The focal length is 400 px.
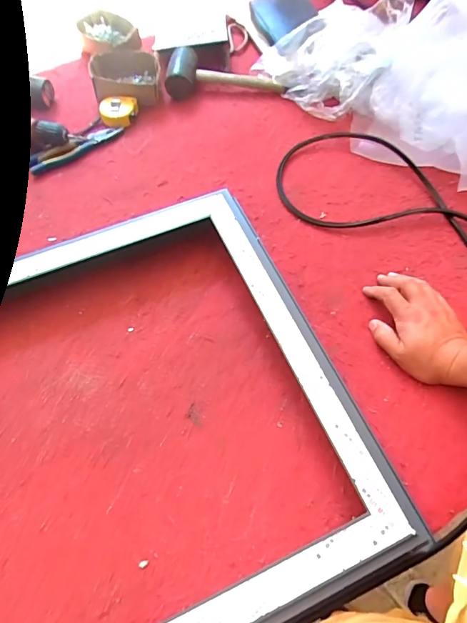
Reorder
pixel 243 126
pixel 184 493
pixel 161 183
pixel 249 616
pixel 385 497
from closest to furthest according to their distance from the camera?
pixel 249 616, pixel 385 497, pixel 184 493, pixel 161 183, pixel 243 126

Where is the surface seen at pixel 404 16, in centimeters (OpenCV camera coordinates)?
(33.9, -58.4, 78.7)

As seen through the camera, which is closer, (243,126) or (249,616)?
(249,616)

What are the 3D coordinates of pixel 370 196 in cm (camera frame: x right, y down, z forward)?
(24.7, -20.8, 71.7)

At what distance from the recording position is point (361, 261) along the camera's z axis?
0.647 metres

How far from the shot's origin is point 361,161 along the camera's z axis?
76.1 cm

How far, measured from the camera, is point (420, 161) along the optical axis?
736mm

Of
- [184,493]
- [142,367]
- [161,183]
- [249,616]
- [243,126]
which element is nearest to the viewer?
[249,616]

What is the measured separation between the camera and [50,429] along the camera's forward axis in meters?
0.526

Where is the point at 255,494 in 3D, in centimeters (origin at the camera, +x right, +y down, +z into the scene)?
(2.8, 22.4, 48.6)

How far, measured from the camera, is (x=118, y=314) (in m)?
0.605

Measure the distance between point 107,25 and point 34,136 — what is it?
1.379 feet

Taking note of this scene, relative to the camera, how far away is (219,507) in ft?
1.574

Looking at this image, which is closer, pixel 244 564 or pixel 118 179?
pixel 244 564

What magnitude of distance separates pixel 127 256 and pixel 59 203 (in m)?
0.204

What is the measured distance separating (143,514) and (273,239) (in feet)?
1.472

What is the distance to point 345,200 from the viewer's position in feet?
2.336

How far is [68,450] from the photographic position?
1.682ft

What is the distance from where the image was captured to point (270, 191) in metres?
0.719

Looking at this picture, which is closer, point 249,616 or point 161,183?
point 249,616

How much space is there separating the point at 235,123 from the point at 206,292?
1.331 ft

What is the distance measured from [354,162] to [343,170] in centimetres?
3.5

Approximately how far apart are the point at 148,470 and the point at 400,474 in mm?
315
